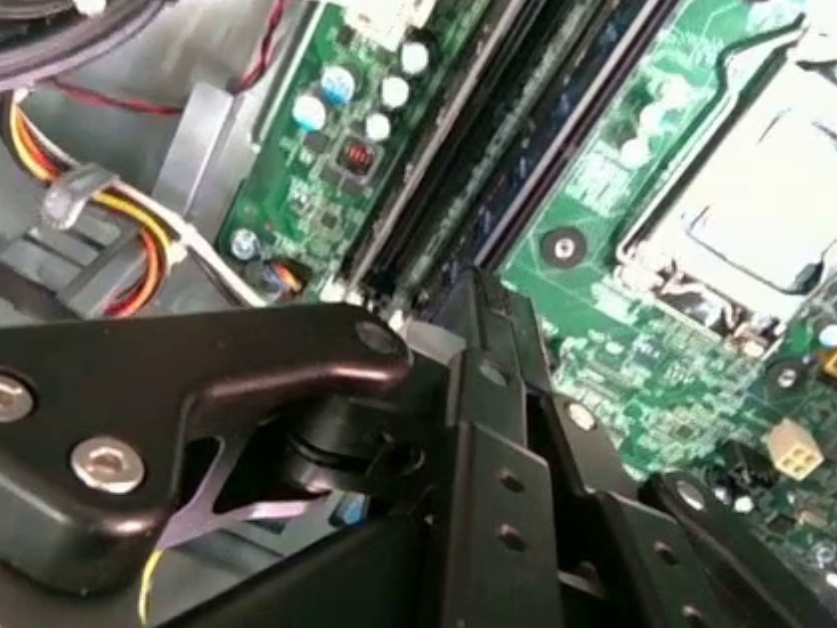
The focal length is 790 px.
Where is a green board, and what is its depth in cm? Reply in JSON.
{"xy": [305, 216], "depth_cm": 20.8}
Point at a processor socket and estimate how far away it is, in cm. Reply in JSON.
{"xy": [798, 168], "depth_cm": 18.5}
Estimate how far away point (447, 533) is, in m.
0.08
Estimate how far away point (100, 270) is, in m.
0.18
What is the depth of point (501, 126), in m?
0.18
